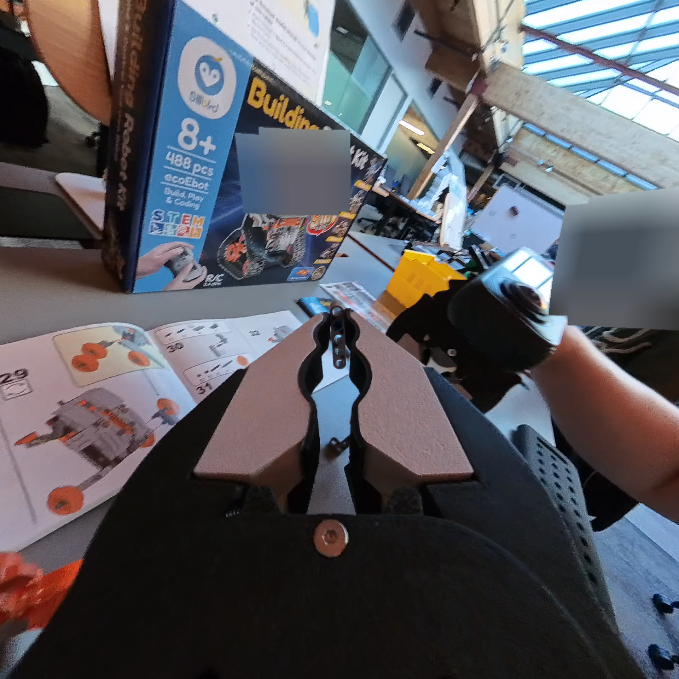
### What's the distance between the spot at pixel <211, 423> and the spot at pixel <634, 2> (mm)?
7210 millimeters.

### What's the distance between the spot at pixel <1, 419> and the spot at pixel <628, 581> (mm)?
2397 millimeters.

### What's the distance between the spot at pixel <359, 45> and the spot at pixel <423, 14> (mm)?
1319 millimeters.

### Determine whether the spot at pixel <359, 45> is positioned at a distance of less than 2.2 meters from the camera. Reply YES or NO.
NO.

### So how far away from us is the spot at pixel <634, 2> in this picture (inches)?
152.4 inches.

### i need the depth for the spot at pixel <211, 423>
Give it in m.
0.076 meters.

